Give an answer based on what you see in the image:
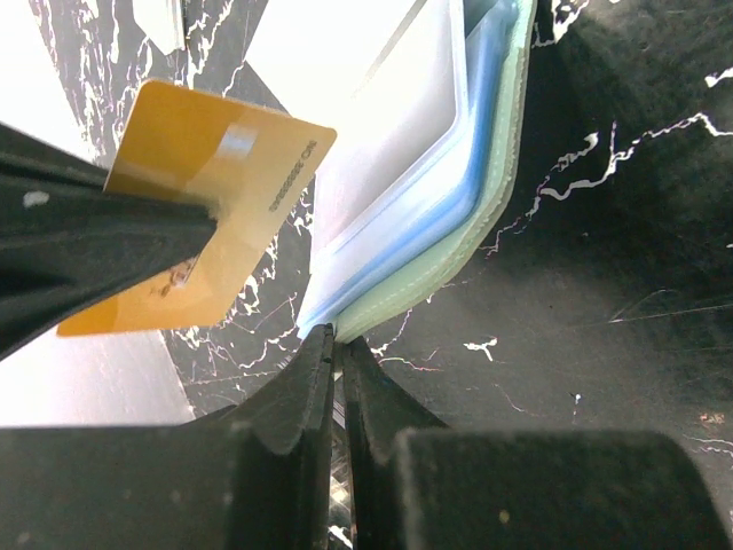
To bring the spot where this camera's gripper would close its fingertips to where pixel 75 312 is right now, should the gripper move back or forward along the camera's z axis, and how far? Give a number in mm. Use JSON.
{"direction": "back", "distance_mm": 31}

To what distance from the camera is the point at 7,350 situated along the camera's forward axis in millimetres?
111

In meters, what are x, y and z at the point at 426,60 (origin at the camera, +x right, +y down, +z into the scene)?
(0.016, -0.058, 0.134)

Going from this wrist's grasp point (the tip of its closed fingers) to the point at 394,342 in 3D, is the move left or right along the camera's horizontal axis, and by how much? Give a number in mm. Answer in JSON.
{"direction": "right", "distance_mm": 21}

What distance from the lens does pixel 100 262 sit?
111 millimetres

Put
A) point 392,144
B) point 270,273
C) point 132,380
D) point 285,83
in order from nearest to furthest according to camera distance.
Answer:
point 392,144, point 285,83, point 270,273, point 132,380

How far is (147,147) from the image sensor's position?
10.5 cm

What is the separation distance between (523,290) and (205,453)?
0.136m

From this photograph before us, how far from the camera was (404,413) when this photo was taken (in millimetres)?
83

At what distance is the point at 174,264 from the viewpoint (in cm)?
12.7

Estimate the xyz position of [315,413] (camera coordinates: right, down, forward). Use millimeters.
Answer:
(-9, 23, 83)

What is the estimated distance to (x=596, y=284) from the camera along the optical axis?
0.441 ft

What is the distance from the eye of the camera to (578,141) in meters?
0.126

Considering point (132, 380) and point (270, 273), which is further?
point (132, 380)

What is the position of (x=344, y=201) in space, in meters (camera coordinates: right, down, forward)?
(-0.007, -0.023, 0.153)

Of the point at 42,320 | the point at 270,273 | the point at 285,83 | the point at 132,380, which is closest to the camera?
the point at 42,320

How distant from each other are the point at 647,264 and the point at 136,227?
121mm

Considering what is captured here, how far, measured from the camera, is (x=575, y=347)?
146mm

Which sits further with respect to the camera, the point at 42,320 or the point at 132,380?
the point at 132,380

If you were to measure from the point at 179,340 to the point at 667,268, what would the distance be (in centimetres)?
54.4

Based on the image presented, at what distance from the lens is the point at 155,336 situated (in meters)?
0.656

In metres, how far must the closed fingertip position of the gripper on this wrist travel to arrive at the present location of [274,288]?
0.163

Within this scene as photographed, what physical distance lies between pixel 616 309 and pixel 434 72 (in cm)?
7.8

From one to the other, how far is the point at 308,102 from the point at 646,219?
13.7cm

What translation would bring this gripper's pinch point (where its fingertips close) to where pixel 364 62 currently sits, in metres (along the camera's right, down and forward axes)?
(0.008, -0.092, 0.021)

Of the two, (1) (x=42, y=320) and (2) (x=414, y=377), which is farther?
(2) (x=414, y=377)
